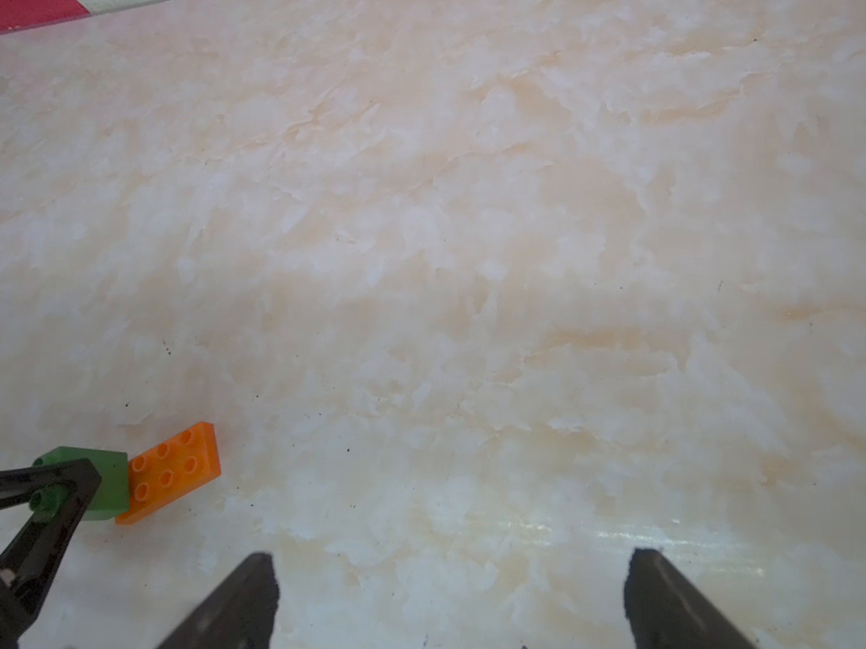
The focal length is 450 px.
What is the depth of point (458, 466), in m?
0.24
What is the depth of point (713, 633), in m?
0.07
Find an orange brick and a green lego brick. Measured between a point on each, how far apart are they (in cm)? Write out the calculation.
Orange brick: at (177, 466), depth ~ 26.4 cm
Green lego brick: at (109, 502), depth ~ 24.6 cm
Gap in the image plane ~ 2.9 cm
Depth gap = 26.4 - 24.6 = 1.8 cm
Distance = sqrt(gap in the image plane**2 + depth gap**2) = sqrt(2.9**2 + 1.8**2) = 3.4 cm
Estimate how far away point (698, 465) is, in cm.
21.2
